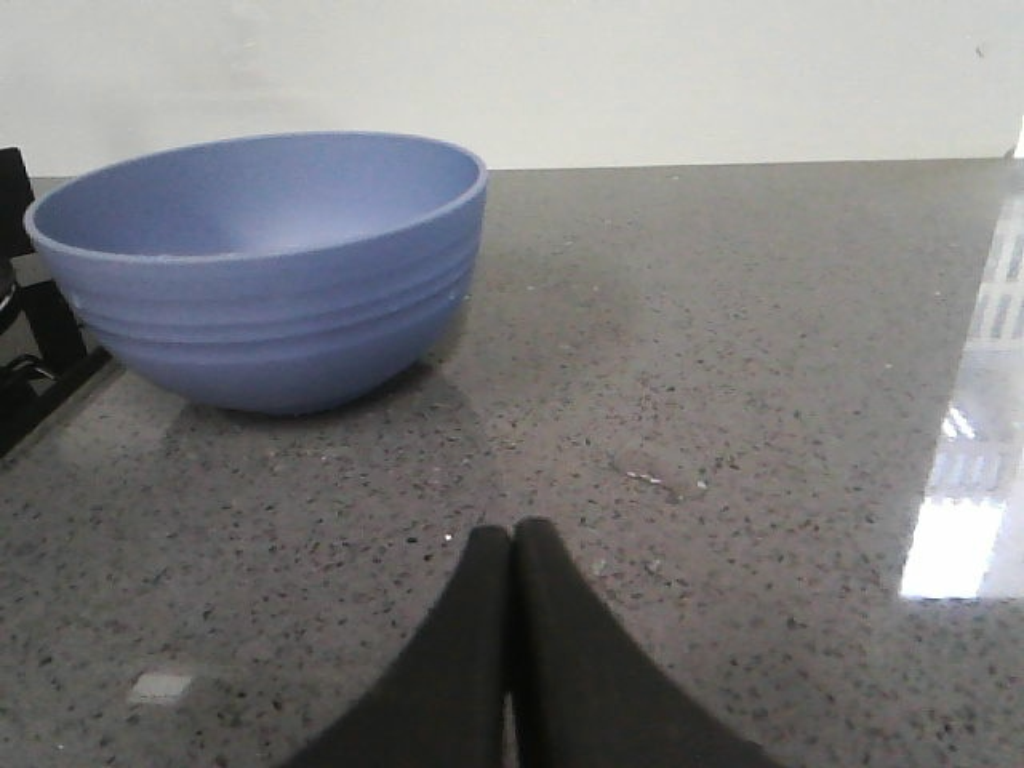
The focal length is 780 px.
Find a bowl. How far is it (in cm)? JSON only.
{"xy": [264, 264], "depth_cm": 20.9}
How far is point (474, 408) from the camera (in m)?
0.278
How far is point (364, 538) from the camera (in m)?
0.220
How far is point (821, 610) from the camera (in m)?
0.192
